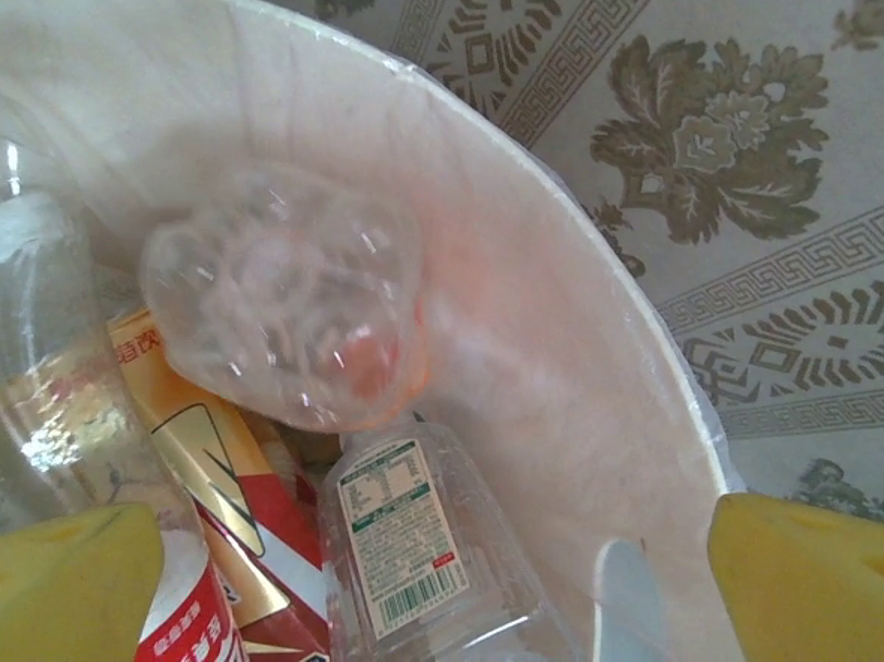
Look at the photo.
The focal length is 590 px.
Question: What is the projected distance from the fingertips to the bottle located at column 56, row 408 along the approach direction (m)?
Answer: 0.054

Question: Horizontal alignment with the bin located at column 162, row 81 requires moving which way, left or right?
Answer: left

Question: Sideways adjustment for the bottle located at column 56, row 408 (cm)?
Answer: left 9.6

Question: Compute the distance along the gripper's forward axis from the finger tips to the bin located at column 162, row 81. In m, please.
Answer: 0.088

